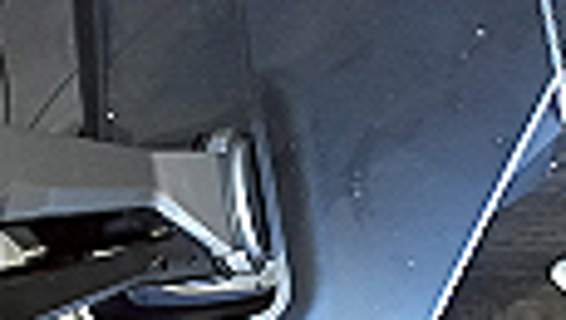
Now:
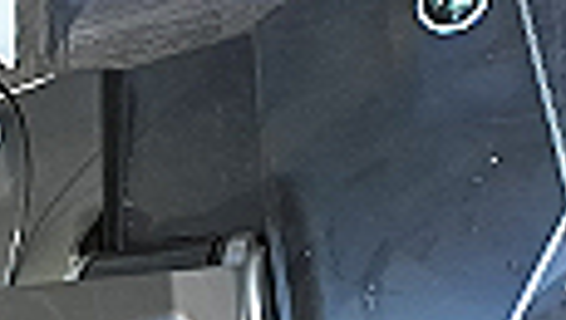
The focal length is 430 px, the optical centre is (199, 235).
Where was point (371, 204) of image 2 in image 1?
[355, 90]
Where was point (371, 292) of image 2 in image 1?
[356, 179]
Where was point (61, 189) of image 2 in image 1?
[40, 106]
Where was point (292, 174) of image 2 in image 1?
[275, 67]
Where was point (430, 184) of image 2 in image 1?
[415, 64]
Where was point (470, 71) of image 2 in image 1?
out of view
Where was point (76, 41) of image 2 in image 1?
out of view
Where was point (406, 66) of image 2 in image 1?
out of view
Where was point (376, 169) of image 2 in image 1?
[360, 54]
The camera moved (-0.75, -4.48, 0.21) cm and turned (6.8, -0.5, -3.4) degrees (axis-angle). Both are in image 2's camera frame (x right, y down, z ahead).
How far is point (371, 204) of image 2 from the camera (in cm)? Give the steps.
Match in image 1: (355, 90)
Lens distortion: small
Without the rotation = (355, 90) rotated by (-6.8, 0.5, 3.4) degrees = (361, 154)
Parallax in y = 154 - 204 = -50 px
Pixels from centre = 154 - 235 = -81 px
Depth = (focal length × move down - pixels from centre × move ahead) / parallax = (430 × (-4.48) - (-81) × 0.21) / (-50) = (-1926.4 - (-17.01)) / (-50) = -1909.39 / (-50) = 38.2 cm
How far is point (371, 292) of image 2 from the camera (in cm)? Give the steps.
Match in image 1: (356, 179)
Lens distortion: small
Without the rotation = (356, 179) rotated by (-6.8, 0.5, 3.4) degrees = (361, 240)
Parallax in y = 240 - 292 = -52 px
Pixels from centre = 240 - 235 = 5 px
Depth = (focal length × move down - pixels from centre × move ahead) / parallax = (430 × (-4.48) - 5 × 0.21) / (-52) = (-1926.4 - 1.05) / (-52) = -1927.45 / (-52) = 37.1 cm
